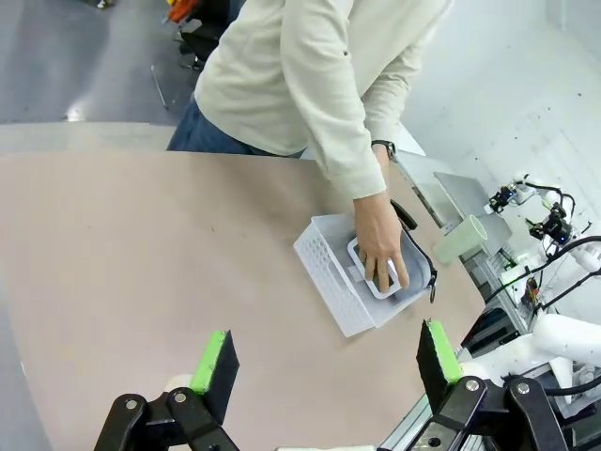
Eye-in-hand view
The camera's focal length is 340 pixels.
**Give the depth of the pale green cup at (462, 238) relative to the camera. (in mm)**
920

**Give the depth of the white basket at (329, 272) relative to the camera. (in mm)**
567

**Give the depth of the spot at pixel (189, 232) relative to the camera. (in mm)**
495

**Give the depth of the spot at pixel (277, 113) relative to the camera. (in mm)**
690

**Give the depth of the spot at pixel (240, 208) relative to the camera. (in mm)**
595

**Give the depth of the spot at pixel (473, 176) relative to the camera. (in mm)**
2955

